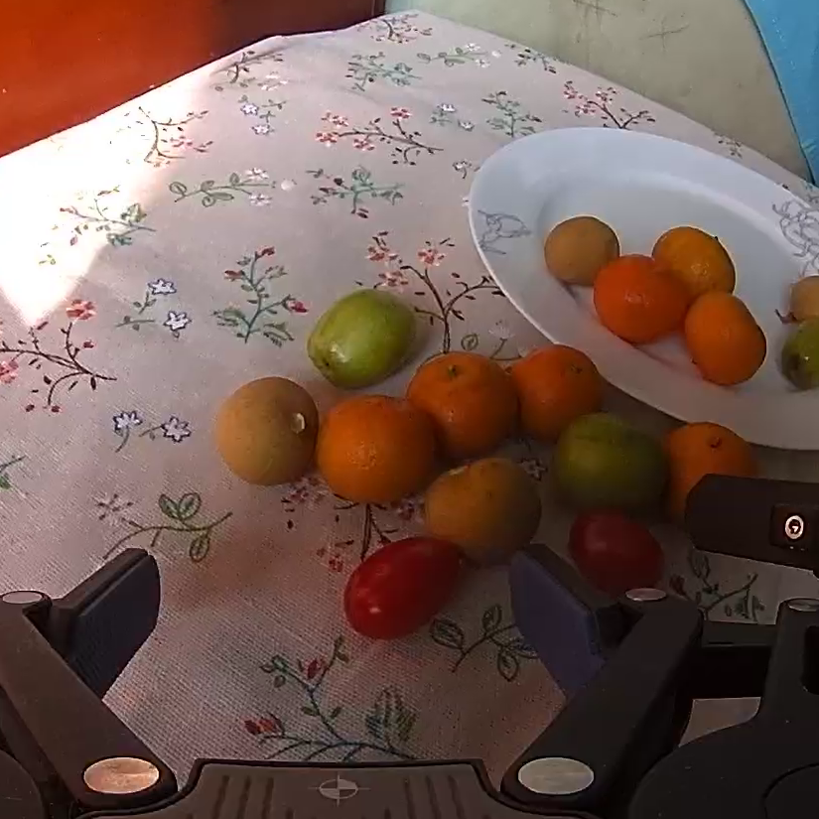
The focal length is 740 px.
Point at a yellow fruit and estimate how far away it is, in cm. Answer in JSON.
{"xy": [485, 508], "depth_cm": 17.4}
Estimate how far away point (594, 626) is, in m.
0.099
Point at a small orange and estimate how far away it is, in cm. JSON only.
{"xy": [375, 441], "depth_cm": 18.3}
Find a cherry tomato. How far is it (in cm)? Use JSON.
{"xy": [402, 585], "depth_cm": 16.3}
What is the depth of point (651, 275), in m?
0.235
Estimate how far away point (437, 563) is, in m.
0.170
